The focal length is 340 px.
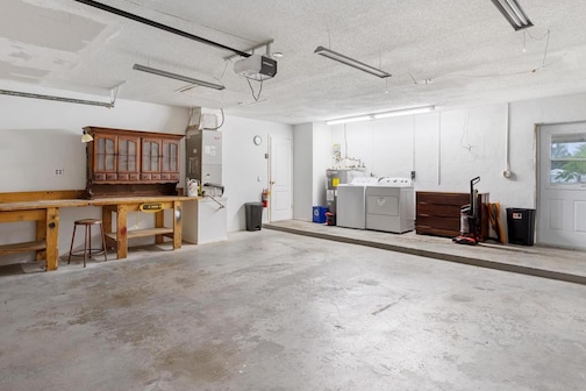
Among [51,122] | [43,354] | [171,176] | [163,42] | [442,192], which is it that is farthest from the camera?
[442,192]

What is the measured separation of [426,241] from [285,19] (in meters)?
5.02

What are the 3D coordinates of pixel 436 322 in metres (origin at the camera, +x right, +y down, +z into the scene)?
(1.29, 1.15, 3.28)

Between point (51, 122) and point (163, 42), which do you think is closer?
point (163, 42)

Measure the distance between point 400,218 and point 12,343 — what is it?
21.6ft

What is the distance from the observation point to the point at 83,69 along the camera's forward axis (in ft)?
13.7

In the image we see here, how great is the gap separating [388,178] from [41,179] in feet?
22.7

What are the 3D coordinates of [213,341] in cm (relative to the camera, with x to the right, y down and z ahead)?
(-66, 118, 277)

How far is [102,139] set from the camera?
17.1ft

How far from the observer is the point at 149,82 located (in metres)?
4.87

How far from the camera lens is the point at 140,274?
4515mm

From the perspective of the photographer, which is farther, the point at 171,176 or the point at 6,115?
the point at 171,176

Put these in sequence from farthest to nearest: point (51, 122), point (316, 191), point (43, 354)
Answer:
point (316, 191), point (51, 122), point (43, 354)

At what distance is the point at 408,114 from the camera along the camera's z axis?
24.6 ft

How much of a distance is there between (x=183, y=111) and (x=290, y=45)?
3.94 metres

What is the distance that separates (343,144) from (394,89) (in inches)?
145

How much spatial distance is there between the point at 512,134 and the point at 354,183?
10.6 ft

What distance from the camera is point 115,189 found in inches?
224

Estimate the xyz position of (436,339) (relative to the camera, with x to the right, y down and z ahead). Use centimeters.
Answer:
(117, 118, 297)

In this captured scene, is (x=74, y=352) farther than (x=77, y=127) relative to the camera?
No

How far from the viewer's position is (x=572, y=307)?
377 cm

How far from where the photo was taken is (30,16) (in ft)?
9.07

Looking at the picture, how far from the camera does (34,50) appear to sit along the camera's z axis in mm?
3492
